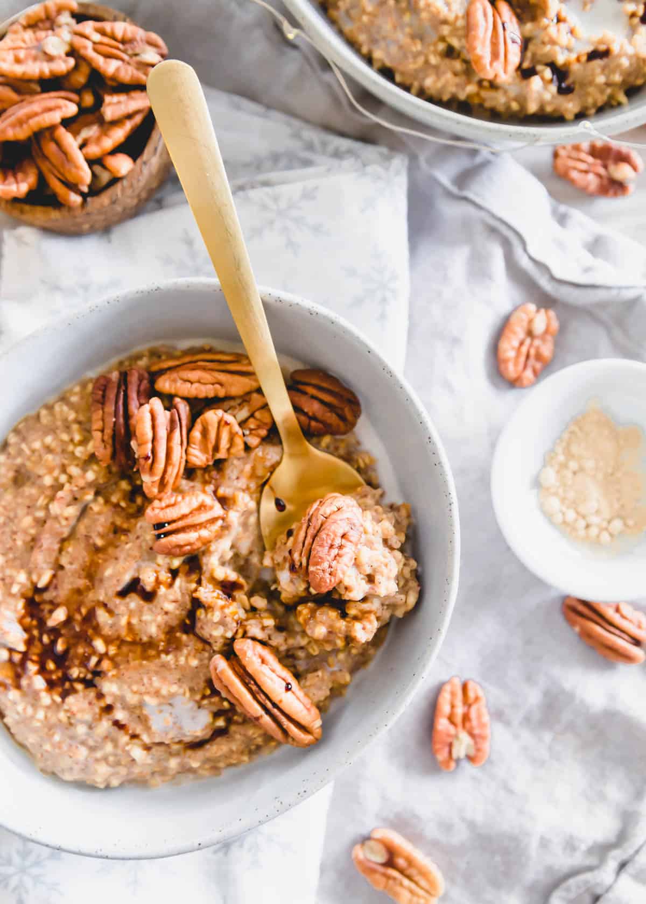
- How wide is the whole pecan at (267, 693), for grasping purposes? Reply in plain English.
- Something like 19 mm.
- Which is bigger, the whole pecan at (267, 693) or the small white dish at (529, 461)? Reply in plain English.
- The small white dish is bigger.
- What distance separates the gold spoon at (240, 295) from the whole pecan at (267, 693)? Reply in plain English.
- About 118 mm, straight-line.
